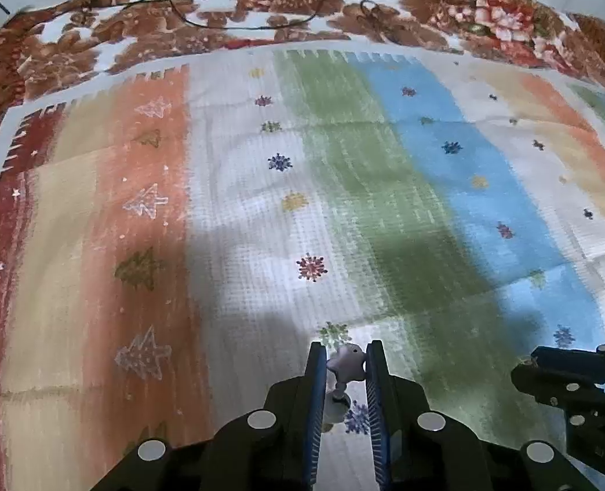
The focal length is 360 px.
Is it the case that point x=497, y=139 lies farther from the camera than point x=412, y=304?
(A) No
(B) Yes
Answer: (B) Yes
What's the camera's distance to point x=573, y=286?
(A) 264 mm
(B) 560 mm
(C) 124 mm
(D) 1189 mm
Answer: (A) 264 mm
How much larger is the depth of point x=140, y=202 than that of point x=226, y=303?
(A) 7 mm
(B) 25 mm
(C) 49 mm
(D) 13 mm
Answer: (C) 49 mm
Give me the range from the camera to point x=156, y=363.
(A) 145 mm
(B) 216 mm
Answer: (B) 216 mm
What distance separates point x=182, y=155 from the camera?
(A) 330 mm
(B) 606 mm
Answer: (A) 330 mm
